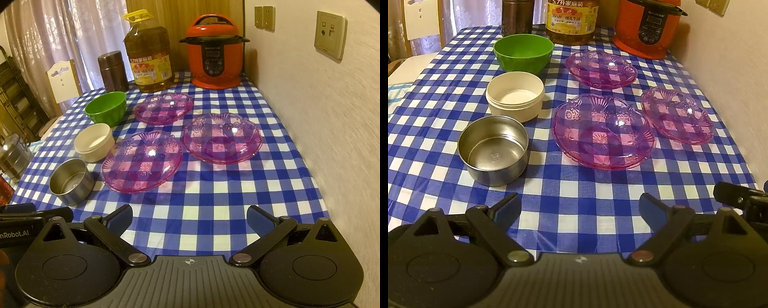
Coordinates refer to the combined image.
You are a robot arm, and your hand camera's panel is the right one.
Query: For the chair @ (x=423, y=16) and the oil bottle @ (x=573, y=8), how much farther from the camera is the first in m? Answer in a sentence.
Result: Along the depth axis, the chair @ (x=423, y=16) lies beyond the oil bottle @ (x=573, y=8) by 0.422 m.
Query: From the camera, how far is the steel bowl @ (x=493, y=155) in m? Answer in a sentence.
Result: Measured from the camera, the steel bowl @ (x=493, y=155) is 0.336 m away.
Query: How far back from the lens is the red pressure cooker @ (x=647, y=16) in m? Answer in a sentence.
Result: The depth of the red pressure cooker @ (x=647, y=16) is 0.505 m.
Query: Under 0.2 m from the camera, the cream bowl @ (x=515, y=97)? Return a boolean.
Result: False
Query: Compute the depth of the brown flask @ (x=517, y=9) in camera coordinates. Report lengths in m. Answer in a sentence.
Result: Measured from the camera, the brown flask @ (x=517, y=9) is 0.546 m away.
